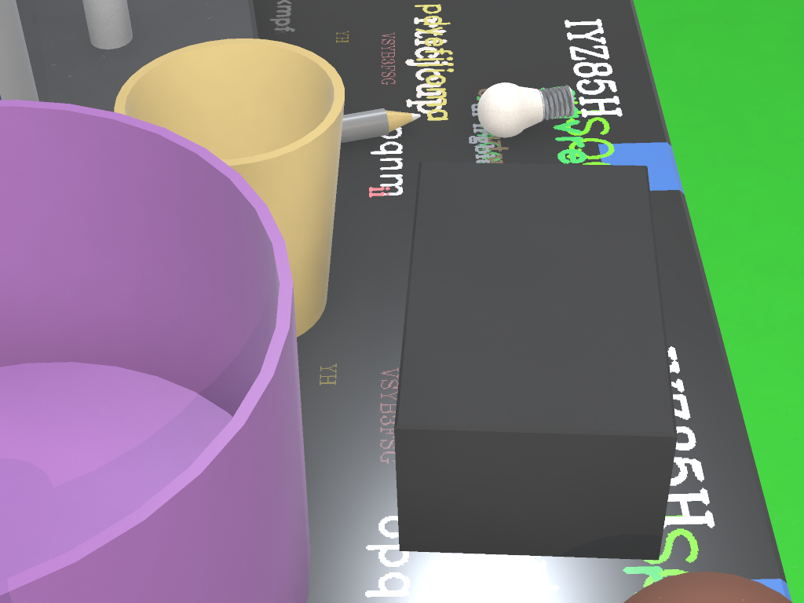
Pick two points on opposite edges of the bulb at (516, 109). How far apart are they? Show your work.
True size: about 3.6 cm
Edge pixels: (477, 109), (574, 109)
Size in pixels = 574 - 477 = 97 px
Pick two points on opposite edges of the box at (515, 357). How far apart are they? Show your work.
True size: about 6.8 cm
Edge pixels: (401, 354), (668, 363)
Size in pixels = sqrt((668 - 401)^2 + (363 - 354)^2) = 267 px
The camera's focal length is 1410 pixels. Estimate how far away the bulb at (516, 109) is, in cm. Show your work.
Distance = focal length * true size / size in pixels = 1410 * 3.6 / 97 = 52.3 cm
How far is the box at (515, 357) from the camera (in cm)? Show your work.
Distance = focal length * true size / size in pixels = 1410 * 6.8 / 267 = 35.9 cm
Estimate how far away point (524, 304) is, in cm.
37.7
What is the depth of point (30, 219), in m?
0.395
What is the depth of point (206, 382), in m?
0.412
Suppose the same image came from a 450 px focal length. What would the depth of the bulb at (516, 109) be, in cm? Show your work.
Distance = focal length * true size / size in pixels = 450 * 3.6 / 97 = 16.7 cm
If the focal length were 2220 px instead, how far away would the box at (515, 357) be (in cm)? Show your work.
Distance = focal length * true size / size in pixels = 2220 * 6.8 / 267 = 56.5 cm
